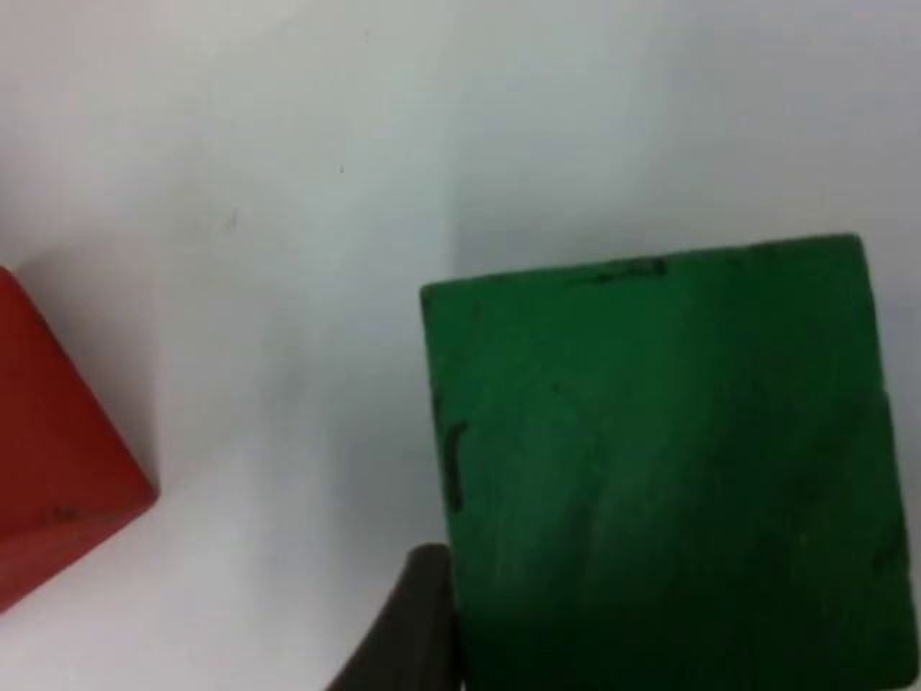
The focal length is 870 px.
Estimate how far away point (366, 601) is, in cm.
15.2
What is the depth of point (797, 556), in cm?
9.6
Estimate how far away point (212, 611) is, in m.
0.15
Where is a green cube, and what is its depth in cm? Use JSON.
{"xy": [672, 503], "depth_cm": 9.7}
